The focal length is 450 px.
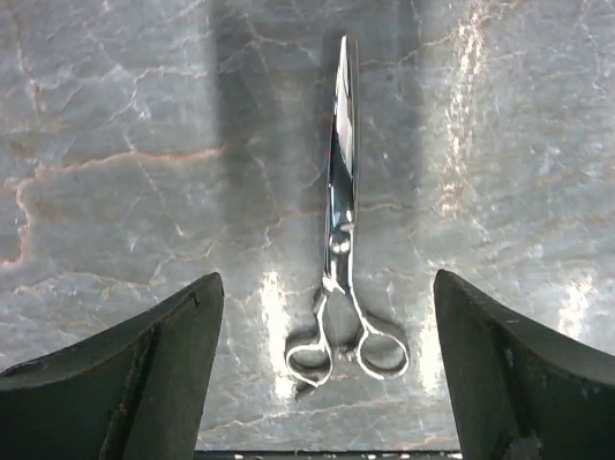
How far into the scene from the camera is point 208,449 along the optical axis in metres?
0.26

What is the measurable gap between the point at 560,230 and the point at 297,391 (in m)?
0.14

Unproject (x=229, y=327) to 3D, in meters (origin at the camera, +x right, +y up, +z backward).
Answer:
(-0.035, -0.044, -0.203)

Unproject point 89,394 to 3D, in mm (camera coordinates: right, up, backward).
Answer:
(-33, -25, -71)

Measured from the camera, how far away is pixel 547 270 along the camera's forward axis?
0.576 feet

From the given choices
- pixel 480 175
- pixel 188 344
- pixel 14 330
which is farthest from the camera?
pixel 14 330

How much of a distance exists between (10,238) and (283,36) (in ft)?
0.44

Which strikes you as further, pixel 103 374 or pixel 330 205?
pixel 330 205

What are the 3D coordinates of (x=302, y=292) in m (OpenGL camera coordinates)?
(-0.002, -0.026, -0.189)

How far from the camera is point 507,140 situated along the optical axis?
0.483 feet

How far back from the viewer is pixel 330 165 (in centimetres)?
15.6

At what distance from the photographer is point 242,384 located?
0.736 feet

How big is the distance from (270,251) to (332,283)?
0.03m

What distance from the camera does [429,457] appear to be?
251 mm

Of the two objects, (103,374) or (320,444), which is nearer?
(103,374)

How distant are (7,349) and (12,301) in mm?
34

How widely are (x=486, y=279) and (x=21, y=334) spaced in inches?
8.19

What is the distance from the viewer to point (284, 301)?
192mm

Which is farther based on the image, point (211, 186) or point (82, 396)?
point (211, 186)

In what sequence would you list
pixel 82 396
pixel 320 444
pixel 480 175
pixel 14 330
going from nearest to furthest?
pixel 82 396
pixel 480 175
pixel 14 330
pixel 320 444

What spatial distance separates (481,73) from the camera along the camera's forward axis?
136mm

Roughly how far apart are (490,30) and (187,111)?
9.7cm

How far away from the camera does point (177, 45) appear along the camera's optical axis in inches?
5.41
